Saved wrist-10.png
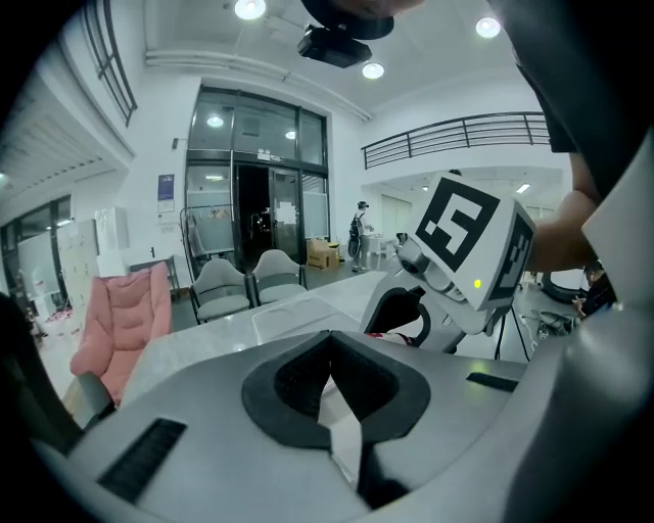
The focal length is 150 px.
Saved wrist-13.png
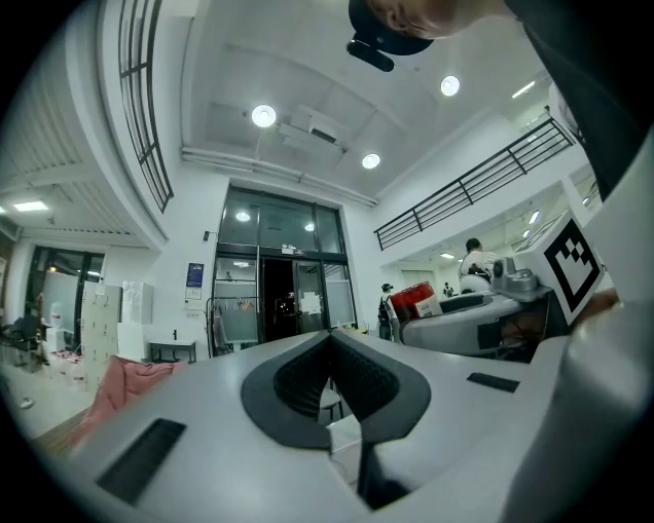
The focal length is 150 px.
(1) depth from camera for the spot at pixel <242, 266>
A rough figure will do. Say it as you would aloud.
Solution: three hundred twenty-two centimetres
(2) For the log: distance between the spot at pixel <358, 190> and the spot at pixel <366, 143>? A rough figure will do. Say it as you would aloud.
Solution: one hundred eighty-five centimetres
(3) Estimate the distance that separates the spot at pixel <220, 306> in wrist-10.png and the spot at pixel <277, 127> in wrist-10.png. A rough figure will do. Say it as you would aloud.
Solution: four hundred thirty centimetres
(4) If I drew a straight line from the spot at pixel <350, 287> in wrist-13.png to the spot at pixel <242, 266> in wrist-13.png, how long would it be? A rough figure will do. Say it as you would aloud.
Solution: three hundred six centimetres
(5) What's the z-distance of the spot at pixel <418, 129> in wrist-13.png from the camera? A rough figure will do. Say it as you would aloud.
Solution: three hundred forty-nine centimetres
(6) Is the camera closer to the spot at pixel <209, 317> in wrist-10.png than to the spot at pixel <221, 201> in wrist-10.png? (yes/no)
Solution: yes
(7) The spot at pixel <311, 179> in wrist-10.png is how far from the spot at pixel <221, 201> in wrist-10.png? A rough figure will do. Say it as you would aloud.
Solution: two hundred fifty-one centimetres
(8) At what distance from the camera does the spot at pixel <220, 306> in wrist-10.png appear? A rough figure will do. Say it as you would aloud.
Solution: one hundred sixteen centimetres
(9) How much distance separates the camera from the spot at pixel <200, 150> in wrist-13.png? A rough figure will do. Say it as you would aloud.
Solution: two hundred fifty-seven centimetres
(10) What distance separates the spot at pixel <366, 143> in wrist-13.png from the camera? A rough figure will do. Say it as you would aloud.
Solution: four hundred twelve centimetres
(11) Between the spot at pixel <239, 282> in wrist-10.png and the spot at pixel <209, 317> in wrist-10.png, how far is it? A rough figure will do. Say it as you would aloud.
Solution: forty-five centimetres
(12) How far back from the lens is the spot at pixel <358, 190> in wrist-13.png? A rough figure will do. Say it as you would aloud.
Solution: five hundred seventy centimetres
